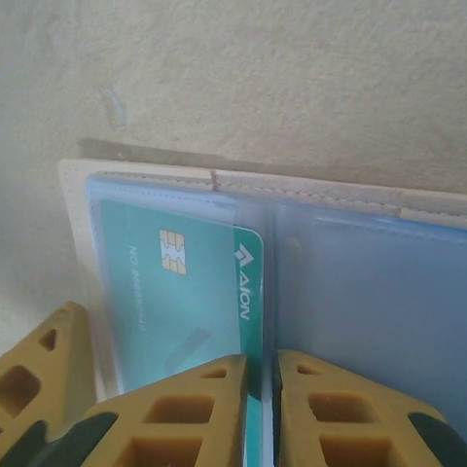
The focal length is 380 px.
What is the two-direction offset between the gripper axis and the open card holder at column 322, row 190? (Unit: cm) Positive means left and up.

(-1.2, 4.4)

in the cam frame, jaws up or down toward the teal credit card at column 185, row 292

up

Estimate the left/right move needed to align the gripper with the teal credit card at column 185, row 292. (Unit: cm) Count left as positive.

2.1

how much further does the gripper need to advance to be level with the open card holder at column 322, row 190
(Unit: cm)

0.7

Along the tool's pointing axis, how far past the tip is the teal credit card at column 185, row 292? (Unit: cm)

1.5

